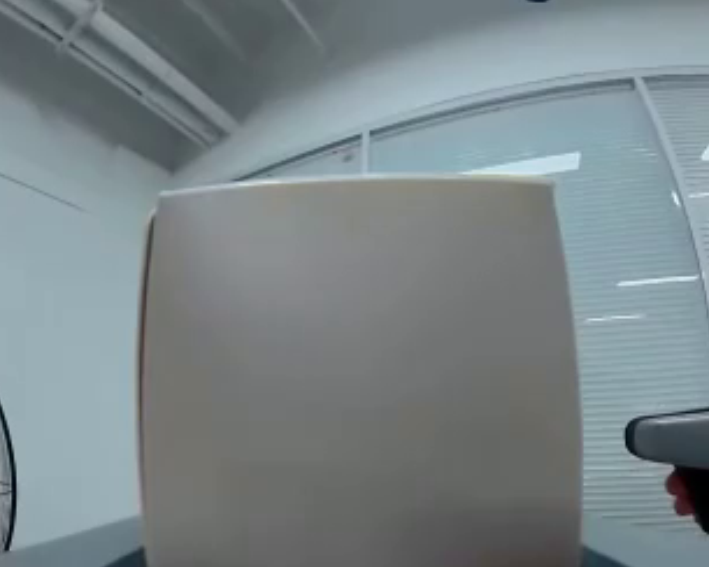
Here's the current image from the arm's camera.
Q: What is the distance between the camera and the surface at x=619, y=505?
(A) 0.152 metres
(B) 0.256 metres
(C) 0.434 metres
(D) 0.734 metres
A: D
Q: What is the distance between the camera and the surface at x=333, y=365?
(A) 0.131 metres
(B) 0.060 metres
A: B
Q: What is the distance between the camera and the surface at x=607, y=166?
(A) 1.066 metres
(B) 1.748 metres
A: A
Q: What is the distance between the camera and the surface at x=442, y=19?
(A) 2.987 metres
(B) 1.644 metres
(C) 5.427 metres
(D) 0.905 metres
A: B
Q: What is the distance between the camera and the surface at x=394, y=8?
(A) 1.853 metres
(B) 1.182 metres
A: A
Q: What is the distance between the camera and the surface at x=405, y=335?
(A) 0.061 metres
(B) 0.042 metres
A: A
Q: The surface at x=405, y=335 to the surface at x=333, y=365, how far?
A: 0.014 metres
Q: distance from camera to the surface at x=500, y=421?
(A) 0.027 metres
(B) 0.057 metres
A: B
